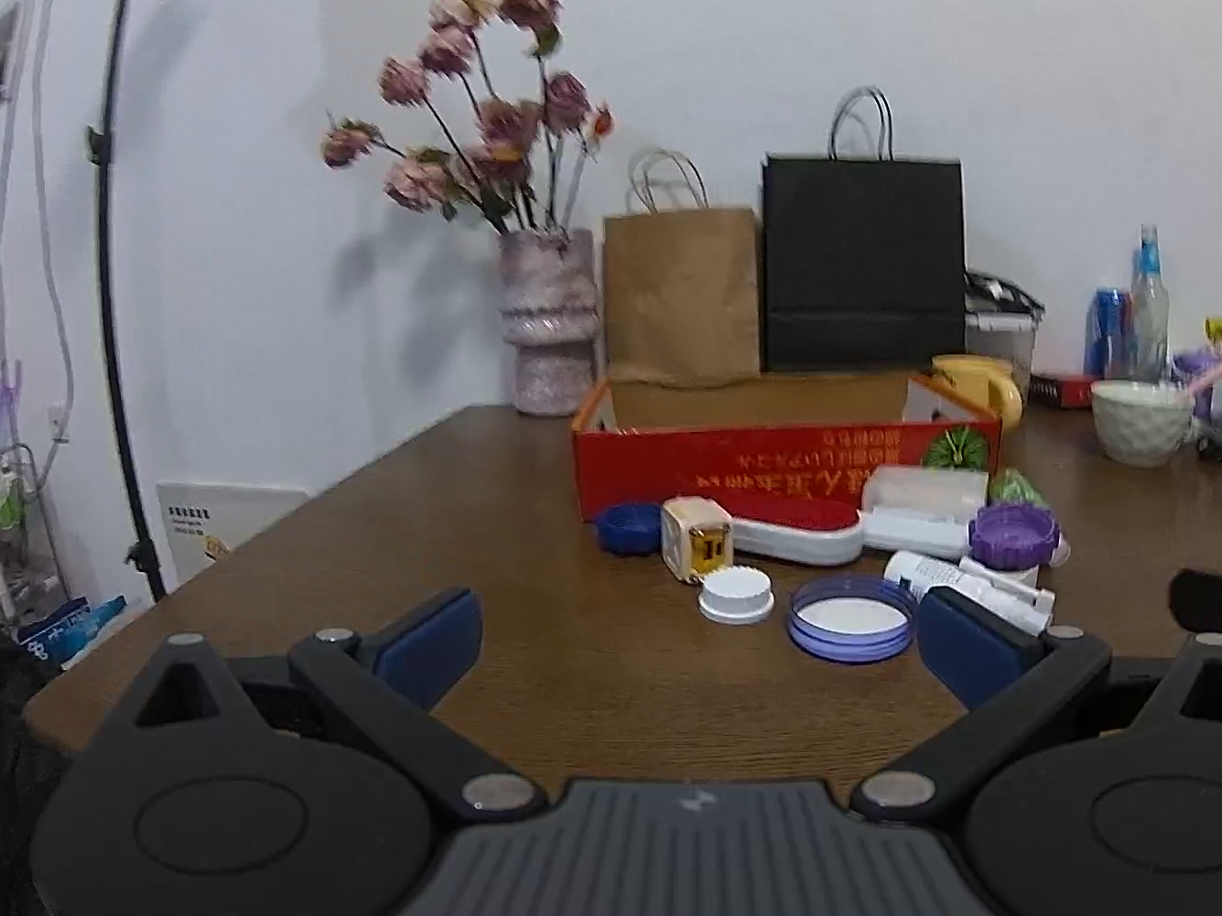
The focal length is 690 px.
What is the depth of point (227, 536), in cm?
107.3
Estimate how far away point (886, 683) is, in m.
0.295
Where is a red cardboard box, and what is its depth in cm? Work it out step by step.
Position in the image: (814, 436)
Endpoints: (573, 450), (999, 430)
Size in pixels = √((999 − 573)² + (450 − 430)²) = 426 px
Real size ≈ 32.3 cm
Distance from the camera = focal length × real size / size in pixels = 690 × 32.3 / 426 = 52.3 cm
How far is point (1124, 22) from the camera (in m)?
0.796
